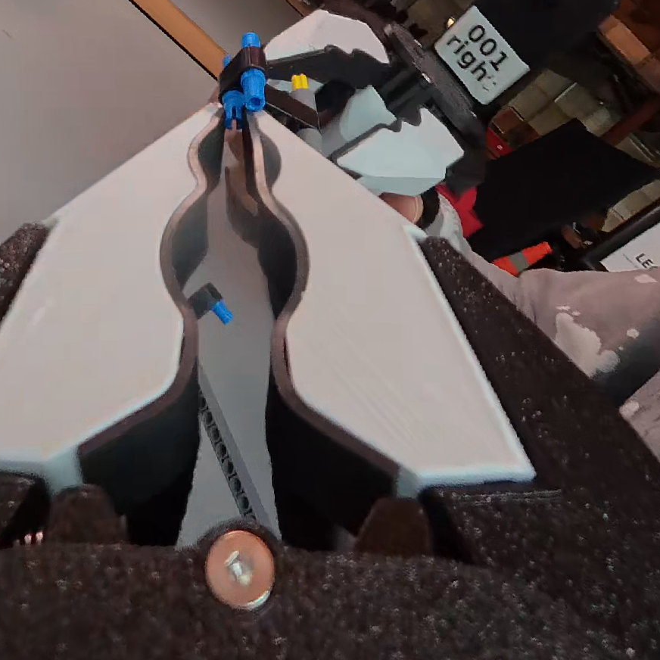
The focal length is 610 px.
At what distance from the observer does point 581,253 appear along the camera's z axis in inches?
33.86

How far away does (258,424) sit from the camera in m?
0.345

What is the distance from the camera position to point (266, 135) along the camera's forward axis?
114mm

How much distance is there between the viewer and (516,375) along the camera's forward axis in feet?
0.268

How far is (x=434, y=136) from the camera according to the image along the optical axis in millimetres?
233

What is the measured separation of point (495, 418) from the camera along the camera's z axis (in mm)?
77

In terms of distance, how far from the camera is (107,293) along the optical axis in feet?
0.268

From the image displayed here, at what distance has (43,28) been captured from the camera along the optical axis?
415 mm

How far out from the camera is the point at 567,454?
0.246 ft
